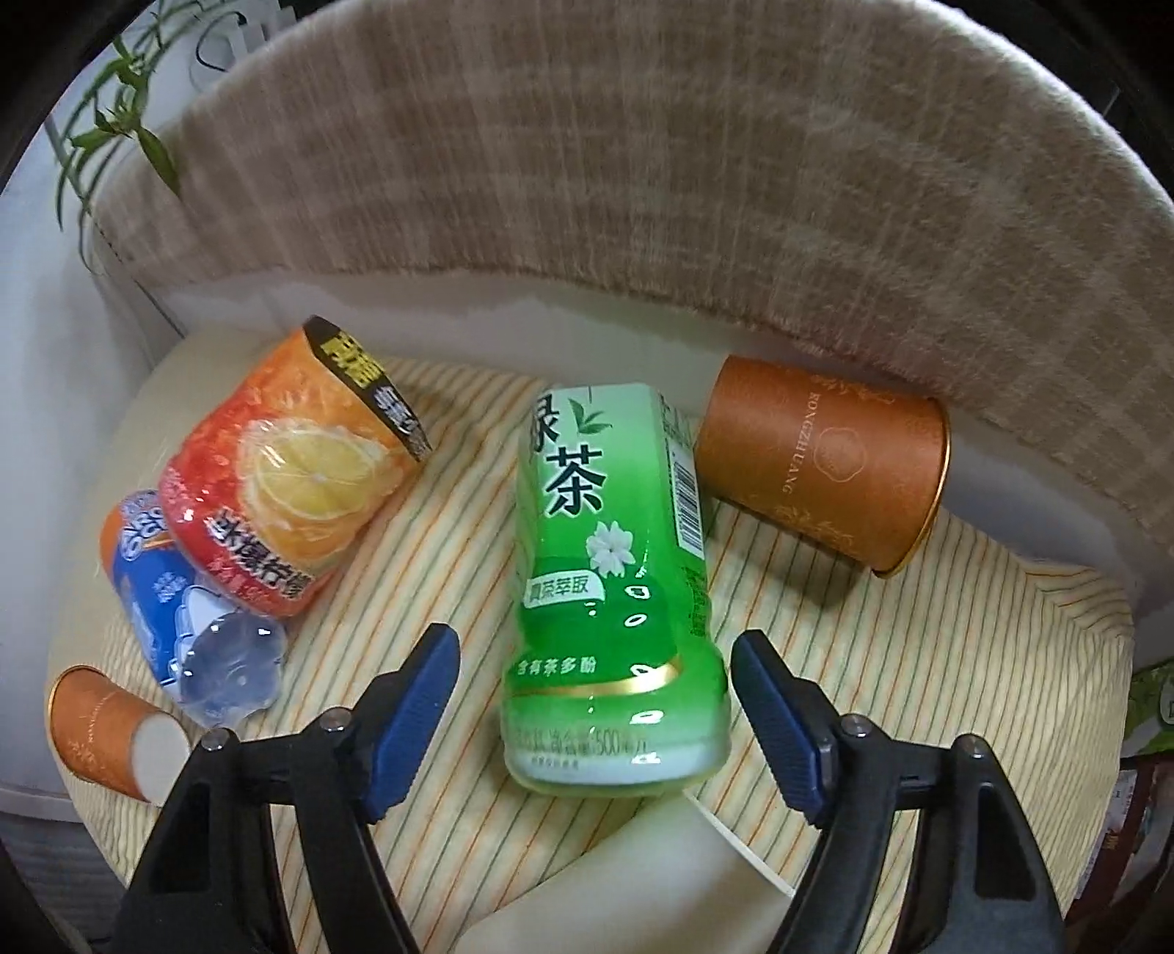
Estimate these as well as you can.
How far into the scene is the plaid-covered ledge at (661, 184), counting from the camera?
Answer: I'd say 4.2 inches.
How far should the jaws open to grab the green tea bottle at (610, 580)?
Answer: Somewhere near 2.0 inches.
